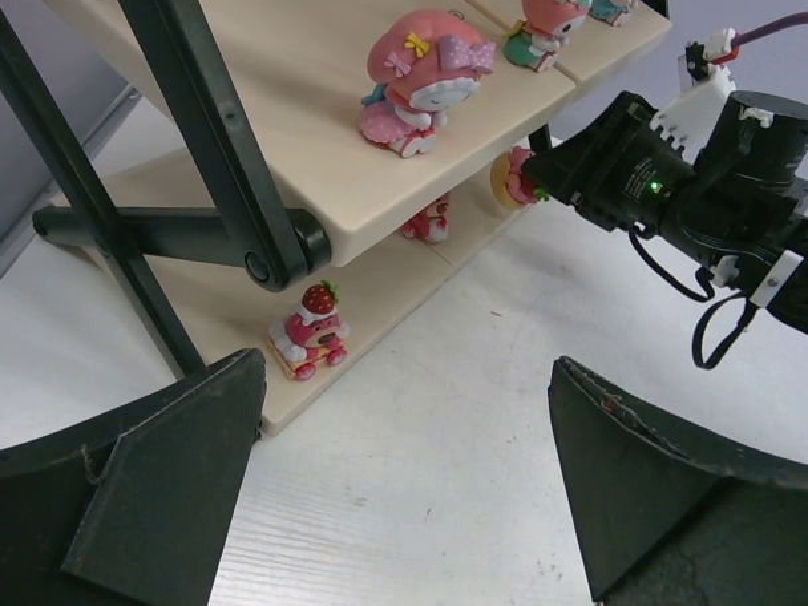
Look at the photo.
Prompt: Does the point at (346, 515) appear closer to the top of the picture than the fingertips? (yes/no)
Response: no

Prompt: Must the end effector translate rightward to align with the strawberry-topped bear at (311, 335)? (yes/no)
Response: no

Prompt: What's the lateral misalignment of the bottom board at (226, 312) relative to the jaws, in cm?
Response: left: 14.0

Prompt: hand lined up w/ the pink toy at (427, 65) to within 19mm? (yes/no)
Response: no

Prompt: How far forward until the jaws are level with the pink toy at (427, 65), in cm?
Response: 9.3

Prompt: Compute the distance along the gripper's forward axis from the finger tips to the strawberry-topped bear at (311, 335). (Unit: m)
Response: 0.125

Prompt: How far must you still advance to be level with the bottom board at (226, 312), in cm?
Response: 15.3

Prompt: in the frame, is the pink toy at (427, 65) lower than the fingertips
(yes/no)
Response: no

